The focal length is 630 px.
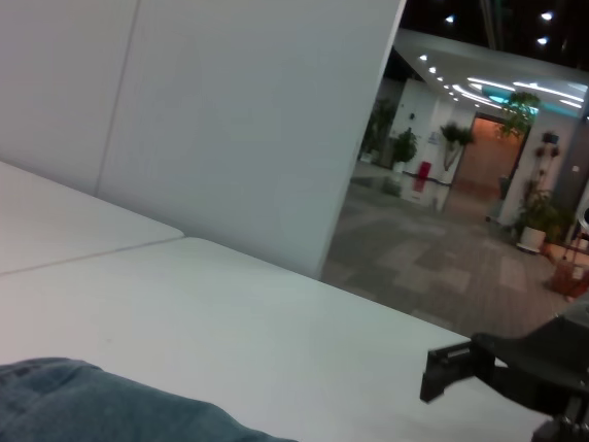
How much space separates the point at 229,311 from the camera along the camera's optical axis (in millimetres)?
645

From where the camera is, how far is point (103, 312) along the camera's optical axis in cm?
55.7

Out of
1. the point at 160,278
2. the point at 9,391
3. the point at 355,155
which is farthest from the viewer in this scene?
the point at 355,155

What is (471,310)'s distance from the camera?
3230 millimetres

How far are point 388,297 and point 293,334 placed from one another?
8.159 feet

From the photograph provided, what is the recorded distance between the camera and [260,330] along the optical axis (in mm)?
618

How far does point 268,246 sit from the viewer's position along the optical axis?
903 millimetres

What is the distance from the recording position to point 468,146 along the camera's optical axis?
215.38 inches

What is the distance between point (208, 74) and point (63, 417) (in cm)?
63.1

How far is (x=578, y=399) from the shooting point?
1.344ft

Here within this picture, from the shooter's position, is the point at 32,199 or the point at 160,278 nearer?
the point at 160,278

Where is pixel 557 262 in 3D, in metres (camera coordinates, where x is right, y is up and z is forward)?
(1.987, -0.312, 4.793)

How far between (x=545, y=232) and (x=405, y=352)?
4.948 metres

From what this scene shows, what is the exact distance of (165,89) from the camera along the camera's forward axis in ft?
3.056

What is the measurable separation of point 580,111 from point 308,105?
16.115ft

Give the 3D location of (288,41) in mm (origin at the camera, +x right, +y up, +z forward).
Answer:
(-8, 247, 867)

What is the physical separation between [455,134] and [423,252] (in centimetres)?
158.7

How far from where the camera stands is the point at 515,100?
5.317m

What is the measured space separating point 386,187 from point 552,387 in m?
5.176

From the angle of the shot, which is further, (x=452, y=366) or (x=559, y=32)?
(x=559, y=32)

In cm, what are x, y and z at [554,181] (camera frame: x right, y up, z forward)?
(214.2, 32.3, 523.6)

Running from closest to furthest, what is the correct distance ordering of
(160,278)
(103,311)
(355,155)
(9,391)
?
(9,391) → (103,311) → (160,278) → (355,155)

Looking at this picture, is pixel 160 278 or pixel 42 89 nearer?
pixel 160 278
